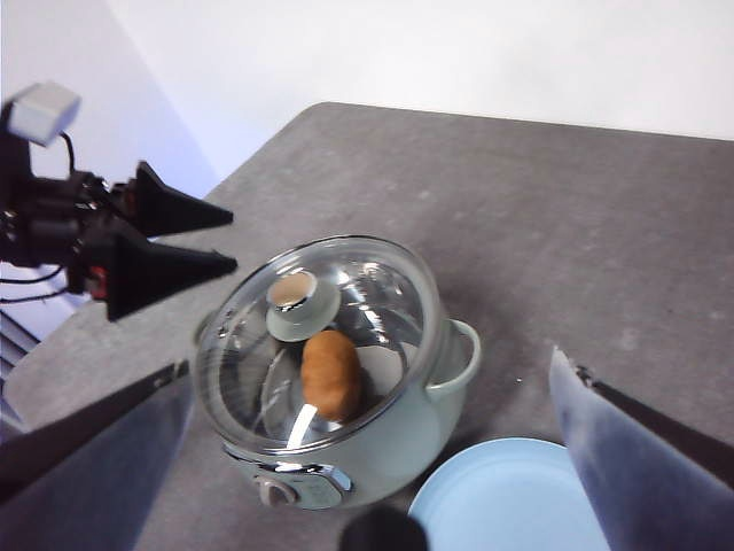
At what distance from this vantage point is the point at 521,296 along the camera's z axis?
1.985 feet

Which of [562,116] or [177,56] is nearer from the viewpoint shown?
[562,116]

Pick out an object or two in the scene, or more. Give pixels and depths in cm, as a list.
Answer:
- light-blue plate (505, 505): 45.3 cm

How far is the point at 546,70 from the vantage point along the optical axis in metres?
0.745

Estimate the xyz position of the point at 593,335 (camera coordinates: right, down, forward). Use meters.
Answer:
(0.228, 0.065, 0.544)

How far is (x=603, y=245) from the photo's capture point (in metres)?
0.618

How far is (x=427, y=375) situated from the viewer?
424 millimetres

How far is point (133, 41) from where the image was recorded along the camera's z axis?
1.335m

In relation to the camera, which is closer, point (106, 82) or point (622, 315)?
point (622, 315)

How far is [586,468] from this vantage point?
0.115 meters

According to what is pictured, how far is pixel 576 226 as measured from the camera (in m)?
0.650

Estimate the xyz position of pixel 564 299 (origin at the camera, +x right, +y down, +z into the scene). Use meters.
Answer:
(0.213, 0.029, 0.585)

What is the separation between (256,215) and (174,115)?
0.732 meters

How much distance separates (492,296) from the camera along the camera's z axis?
2.029ft

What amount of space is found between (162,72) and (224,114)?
8.31 inches

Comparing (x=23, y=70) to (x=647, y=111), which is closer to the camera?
(x=647, y=111)

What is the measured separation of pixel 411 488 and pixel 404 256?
0.726 ft

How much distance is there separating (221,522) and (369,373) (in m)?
0.212
